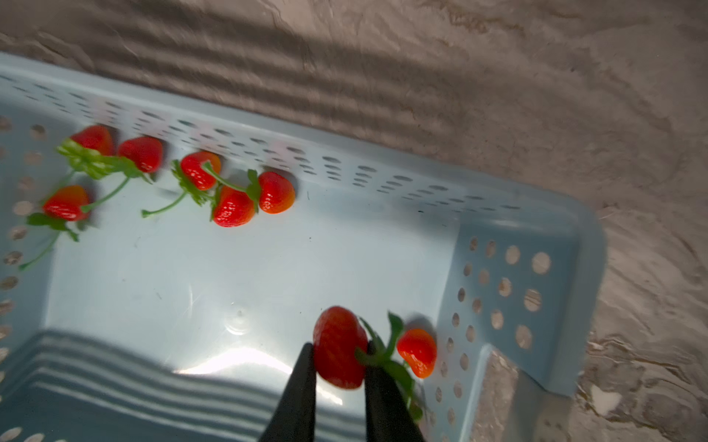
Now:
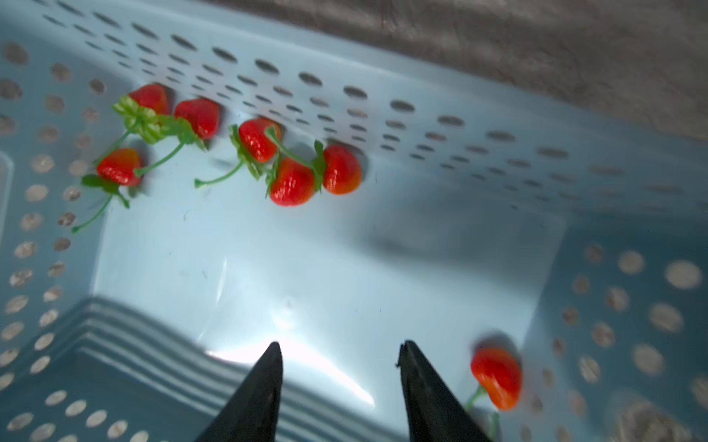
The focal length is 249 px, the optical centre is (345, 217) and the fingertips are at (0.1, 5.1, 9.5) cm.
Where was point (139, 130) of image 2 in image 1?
[85, 168]
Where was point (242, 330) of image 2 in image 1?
[200, 344]
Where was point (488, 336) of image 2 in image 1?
[410, 319]
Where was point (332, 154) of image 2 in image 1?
[265, 179]
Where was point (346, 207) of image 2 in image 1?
[284, 223]
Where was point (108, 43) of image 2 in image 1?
[47, 98]
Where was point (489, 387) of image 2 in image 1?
[410, 361]
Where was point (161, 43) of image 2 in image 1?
[96, 104]
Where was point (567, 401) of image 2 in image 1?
[460, 361]
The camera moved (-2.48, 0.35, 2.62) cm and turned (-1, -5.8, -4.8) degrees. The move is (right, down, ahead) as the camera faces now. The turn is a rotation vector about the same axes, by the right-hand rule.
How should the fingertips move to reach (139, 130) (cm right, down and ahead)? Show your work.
In image 1: (85, 168)
Lens distortion: small, but non-square pixels can throw off triangulation
Depth: about 15.1 cm
Right of the camera: about -12.5 cm
Down from the camera: about -4.9 cm
From the fingertips = (right, down, depth) - fingertips = (-12.5, -4.9, 15.1) - (0.1, 5.1, 9.5) = (-12.6, -10.0, 5.6) cm
Between the fingers? no
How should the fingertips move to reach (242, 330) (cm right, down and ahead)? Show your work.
In image 1: (200, 344)
Lens distortion: small
With the camera's turn undone = (200, 344) rotated by (1, 5.8, 4.8) degrees = (224, 321)
Shift in x = 224 - 242 = -18 px
Pixels from centre = 224 - 345 = -121 px
Depth = (focal length * move right - pixels from centre * move ahead) / shift = (249 * (-2.48) - (-121) * 2.62) / (-18) = (-617.52 - (-317.02)) / (-18) = -300.5 / (-18) = 16.7 cm
Right of the camera: about -6.9 cm
Down from the camera: about 7.1 cm
From the fingertips = (right, down, depth) - fingertips = (-6.9, 7.1, 16.7) - (0.1, 5.1, 9.5) = (-7.0, 2.0, 7.2) cm
Between the fingers? no
